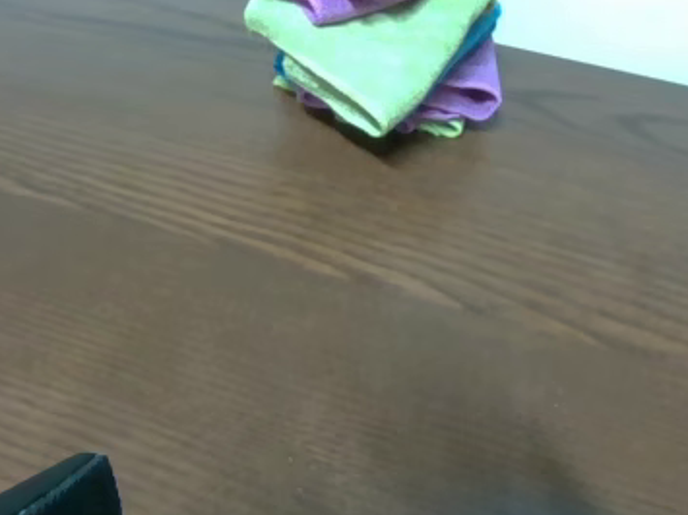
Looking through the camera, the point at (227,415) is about 27.1 centimeters away.
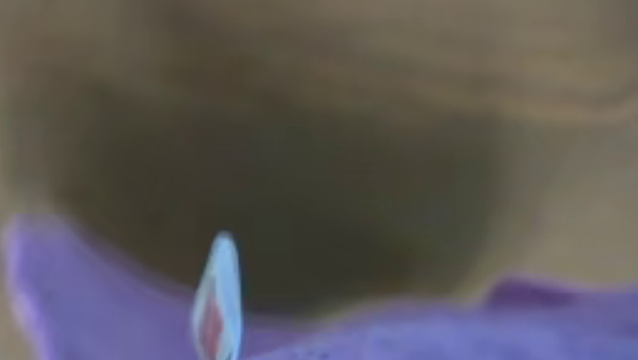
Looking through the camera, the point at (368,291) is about 42.9 centimeters away.
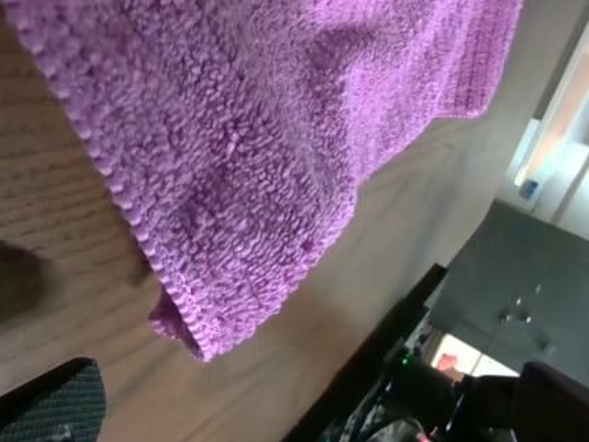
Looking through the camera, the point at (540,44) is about 52.2 centimeters away.
